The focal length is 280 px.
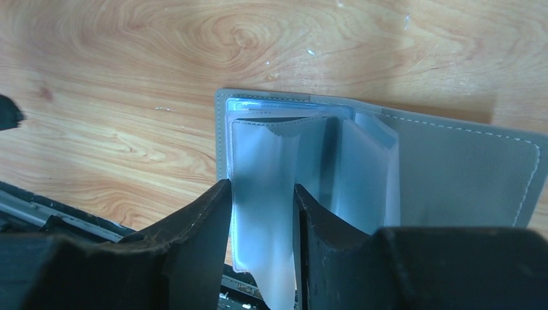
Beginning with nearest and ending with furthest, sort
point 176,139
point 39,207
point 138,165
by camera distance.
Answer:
point 176,139 < point 138,165 < point 39,207

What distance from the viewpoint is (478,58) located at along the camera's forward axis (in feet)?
0.387

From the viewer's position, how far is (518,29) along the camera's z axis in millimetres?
110

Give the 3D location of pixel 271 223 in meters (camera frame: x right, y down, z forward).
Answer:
(0.000, 0.034, 0.137)

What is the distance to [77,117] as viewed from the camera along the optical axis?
235mm

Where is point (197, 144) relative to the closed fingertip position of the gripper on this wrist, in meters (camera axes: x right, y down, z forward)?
(-0.045, -0.024, 0.043)

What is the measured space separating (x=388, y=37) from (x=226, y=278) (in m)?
0.214

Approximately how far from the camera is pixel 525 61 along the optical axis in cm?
11.3

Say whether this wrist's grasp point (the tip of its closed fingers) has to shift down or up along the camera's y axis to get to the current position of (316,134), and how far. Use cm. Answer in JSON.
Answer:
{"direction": "up", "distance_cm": 2.8}

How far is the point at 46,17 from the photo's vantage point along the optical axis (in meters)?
0.212

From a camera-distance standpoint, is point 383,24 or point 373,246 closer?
point 373,246

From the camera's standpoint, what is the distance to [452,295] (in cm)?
2.9

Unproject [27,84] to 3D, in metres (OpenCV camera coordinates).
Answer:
(-0.220, -0.062, 0.248)

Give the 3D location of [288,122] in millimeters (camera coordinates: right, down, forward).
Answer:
(8, -15, 132)

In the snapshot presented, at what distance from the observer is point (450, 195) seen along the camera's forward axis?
5.31 inches

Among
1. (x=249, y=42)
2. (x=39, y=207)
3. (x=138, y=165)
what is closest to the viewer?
(x=249, y=42)

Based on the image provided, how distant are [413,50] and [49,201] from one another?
0.371m

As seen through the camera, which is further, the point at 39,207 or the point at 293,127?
the point at 39,207

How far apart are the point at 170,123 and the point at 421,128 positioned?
157 mm

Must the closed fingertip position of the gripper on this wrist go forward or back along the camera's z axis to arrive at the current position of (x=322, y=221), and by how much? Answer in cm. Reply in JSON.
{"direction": "back", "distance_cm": 6.0}

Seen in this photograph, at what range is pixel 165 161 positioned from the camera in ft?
0.689

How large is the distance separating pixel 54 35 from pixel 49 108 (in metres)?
0.067

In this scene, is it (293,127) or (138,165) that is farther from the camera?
(138,165)

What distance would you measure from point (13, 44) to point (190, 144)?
0.191 meters

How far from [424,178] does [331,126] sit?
53 millimetres

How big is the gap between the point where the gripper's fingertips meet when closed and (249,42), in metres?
0.081

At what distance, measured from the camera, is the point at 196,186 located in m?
0.206
